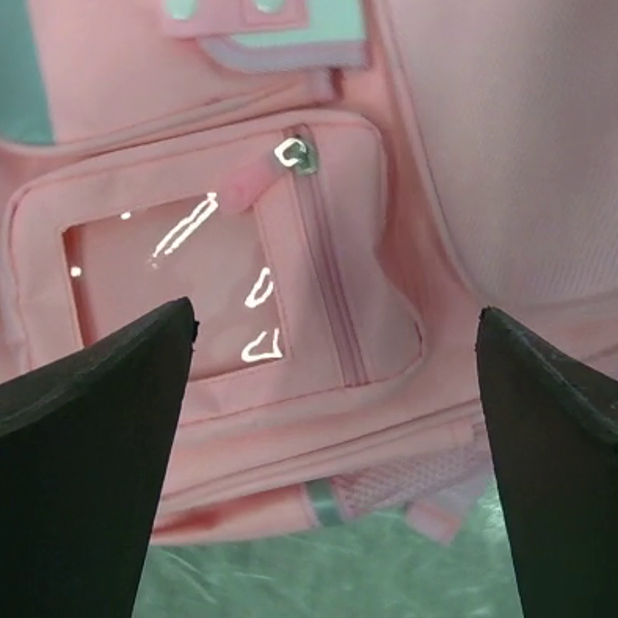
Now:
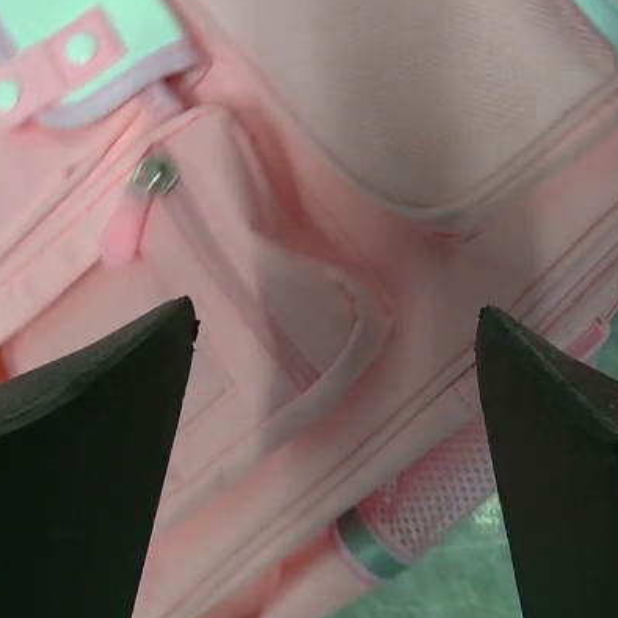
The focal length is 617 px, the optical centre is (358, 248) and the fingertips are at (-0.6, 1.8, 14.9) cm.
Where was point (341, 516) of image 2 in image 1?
[322, 477]
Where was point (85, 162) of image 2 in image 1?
[230, 100]
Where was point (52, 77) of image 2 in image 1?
[232, 10]
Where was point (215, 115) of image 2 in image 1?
[371, 133]
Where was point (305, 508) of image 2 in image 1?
[302, 465]
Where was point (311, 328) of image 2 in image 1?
[380, 345]
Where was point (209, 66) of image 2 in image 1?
[368, 70]
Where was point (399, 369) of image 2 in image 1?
[419, 396]
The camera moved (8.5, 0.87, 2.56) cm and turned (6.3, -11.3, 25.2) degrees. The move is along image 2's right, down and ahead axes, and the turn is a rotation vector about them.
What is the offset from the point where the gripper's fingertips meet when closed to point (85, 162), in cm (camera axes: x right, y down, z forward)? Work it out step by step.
Same point in image 1: (230, 100)
Lens distortion: small
Corrected for the turn = (230, 100) rotated by (-6.3, 11.3, -25.2) degrees = (317, 211)
Shift in x = 317 - 85 = 232 px
Pixels from centre = 317 - 358 = -41 px
Depth = (focal length · move right - pixels from centre · move ahead) / shift = (617 · 8.5 - (-41) · 2.56) / 232 = (5244.5 - (-104.96)) / 232 = 5349.46 / 232 = 23.1 cm
Right of the camera = (x - centre x) · depth / focal length = (85 - 358) · 23.1 / 617 = -10.2 cm
Down from the camera = (y - centre y) · depth / focal length = (162 - 248) · 23.1 / 617 = -3.2 cm
From the fingertips = (right, down, depth) - fingertips = (-10.2, -3.2, 23.1) - (-0.6, 1.8, 14.9) = (-9.6, -5.0, 8.2) cm
Would closing now pinch that exact spot? no
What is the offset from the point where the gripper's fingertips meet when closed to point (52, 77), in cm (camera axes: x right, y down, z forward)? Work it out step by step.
Same point in image 1: (232, 10)
Lens distortion: small
Corrected for the turn = (232, 10) rotated by (-6.3, 11.3, -25.2) degrees = (285, 135)
Shift in x = 285 - 52 = 233 px
Pixels from centre = 285 - 358 = -73 px
Depth = (focal length · move right - pixels from centre · move ahead) / shift = (617 · 8.5 - (-73) · 2.56) / 233 = (5244.5 - (-186.88)) / 233 = 5431.38 / 233 = 23.3 cm
Right of the camera ≈ -11.7 cm
Down from the camera ≈ -6.5 cm
From the fingertips = (right, down, depth) - fingertips = (-11.7, -6.5, 23.3) - (-0.6, 1.8, 14.9) = (-11.1, -8.3, 8.4) cm
Would closing now pinch that exact spot? no
